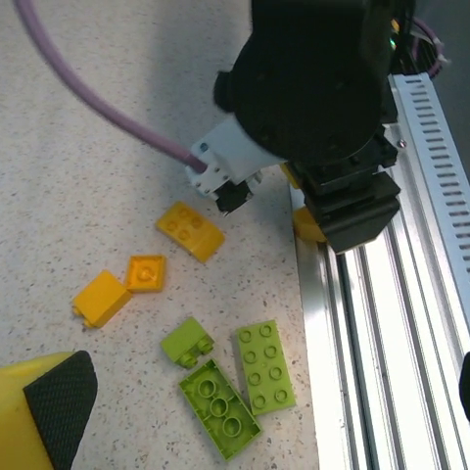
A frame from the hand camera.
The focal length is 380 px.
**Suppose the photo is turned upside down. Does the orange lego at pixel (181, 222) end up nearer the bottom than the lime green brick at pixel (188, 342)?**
Yes

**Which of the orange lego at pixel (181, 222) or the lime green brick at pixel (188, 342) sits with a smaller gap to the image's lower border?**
The lime green brick

